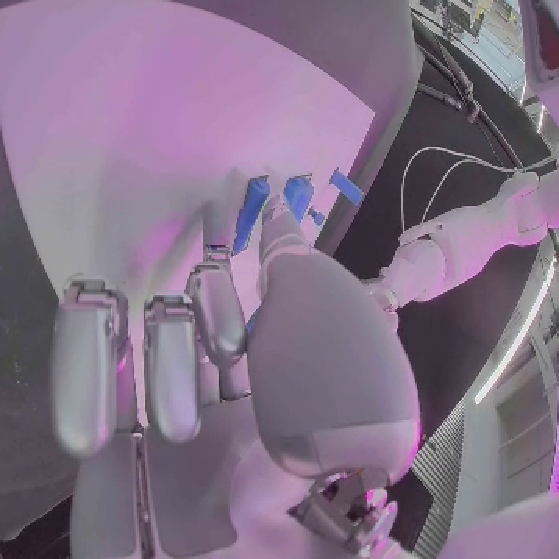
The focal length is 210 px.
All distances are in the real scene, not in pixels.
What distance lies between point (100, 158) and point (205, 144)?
0.052 m

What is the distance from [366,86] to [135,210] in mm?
270

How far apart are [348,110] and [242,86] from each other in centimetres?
16.5

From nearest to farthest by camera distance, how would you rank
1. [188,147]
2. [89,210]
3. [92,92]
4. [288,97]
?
1. [92,92]
2. [89,210]
3. [188,147]
4. [288,97]

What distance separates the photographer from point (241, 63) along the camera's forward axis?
0.080 m

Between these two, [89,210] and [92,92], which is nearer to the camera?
[92,92]

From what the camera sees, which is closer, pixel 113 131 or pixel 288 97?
pixel 113 131

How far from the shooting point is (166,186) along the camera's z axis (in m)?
0.089

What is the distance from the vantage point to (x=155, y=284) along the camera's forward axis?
4.72 inches

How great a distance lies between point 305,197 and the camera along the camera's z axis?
15.5 centimetres

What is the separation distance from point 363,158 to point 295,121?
0.972ft

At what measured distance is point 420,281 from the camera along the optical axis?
34.9 cm

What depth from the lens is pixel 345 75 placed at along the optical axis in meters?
0.159

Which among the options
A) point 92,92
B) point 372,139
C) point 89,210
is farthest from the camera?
point 372,139

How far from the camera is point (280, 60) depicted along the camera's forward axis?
97mm

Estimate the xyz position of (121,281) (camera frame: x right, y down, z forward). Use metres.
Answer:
(-0.086, 0.001, 0.094)

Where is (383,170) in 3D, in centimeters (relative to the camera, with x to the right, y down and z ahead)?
(35.9, -28.9, 63.8)

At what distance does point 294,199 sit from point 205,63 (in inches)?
3.86

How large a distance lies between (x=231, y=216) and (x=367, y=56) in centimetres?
20.7

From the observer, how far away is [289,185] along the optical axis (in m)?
0.149

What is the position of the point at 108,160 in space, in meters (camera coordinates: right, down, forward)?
(-0.064, -0.037, 0.058)

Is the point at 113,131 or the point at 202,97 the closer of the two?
the point at 113,131

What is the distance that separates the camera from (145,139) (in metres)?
0.067
